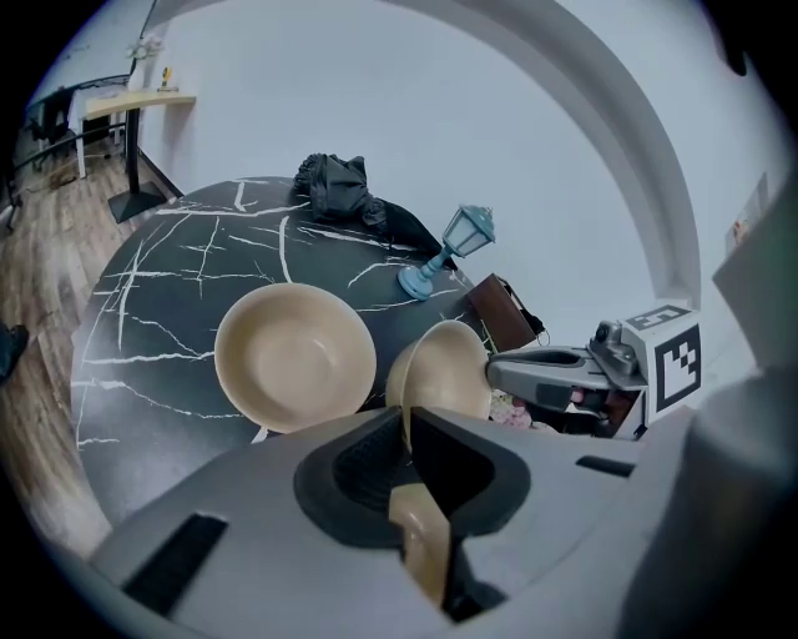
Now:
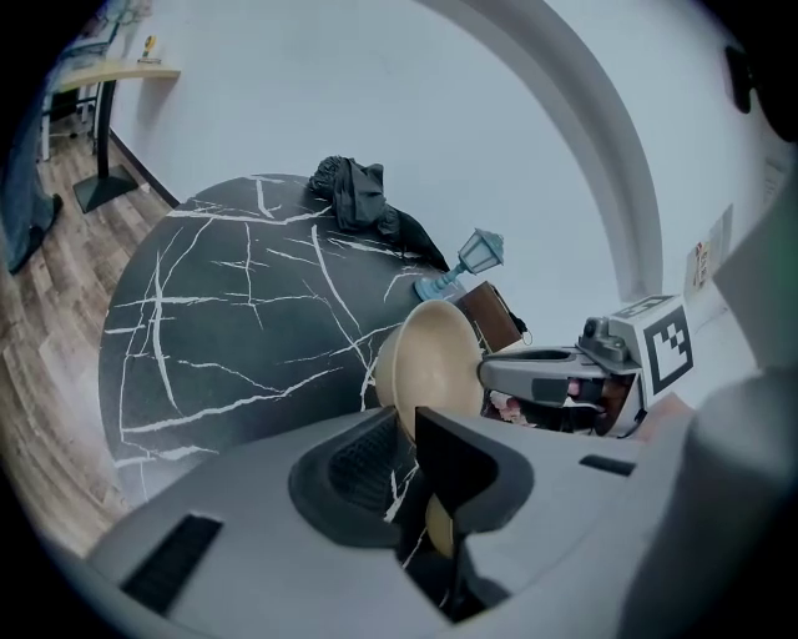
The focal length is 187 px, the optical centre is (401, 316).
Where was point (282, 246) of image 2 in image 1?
[245, 234]
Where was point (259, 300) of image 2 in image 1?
[207, 276]
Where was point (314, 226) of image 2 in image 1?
[286, 217]
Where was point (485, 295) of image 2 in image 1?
[492, 290]
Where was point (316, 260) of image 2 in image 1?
[276, 245]
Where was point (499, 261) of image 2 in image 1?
[488, 238]
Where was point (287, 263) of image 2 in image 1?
[245, 248]
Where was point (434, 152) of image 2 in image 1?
[428, 144]
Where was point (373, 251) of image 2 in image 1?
[351, 240]
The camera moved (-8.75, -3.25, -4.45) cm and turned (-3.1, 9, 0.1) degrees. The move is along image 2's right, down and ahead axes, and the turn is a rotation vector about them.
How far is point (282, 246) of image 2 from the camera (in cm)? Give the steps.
Same point in image 1: (245, 234)
Lens distortion: too large to triangulate
Depth by eye ≈ 19.7 cm
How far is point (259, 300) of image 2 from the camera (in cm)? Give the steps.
Same point in image 1: (207, 276)
Lens distortion: too large to triangulate
Depth by eye ≈ 14.9 cm
